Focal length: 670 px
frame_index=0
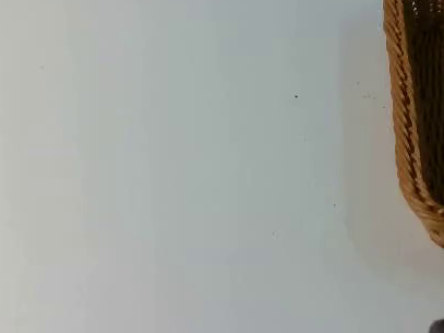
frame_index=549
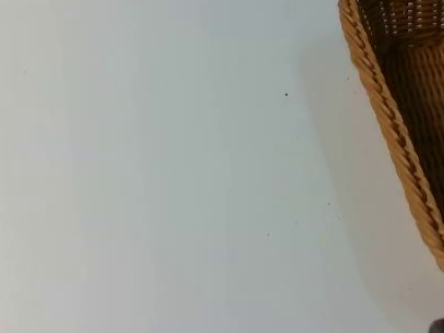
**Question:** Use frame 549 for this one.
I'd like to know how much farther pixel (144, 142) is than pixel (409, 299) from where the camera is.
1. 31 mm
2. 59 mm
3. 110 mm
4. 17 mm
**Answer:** 3

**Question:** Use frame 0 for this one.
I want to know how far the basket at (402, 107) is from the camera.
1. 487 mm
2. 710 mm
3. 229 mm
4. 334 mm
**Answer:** 1

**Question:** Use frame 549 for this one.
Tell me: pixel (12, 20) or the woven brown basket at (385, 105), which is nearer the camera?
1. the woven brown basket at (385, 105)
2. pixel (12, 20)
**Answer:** 1

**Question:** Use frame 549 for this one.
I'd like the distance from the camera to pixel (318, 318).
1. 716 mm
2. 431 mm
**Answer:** 2

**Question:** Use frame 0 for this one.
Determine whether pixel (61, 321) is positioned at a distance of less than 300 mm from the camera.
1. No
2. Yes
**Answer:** 1

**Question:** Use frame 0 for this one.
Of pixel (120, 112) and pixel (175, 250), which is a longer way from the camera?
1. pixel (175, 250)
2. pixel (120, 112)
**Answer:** 2

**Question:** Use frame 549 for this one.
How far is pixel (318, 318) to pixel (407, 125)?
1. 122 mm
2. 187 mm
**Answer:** 2

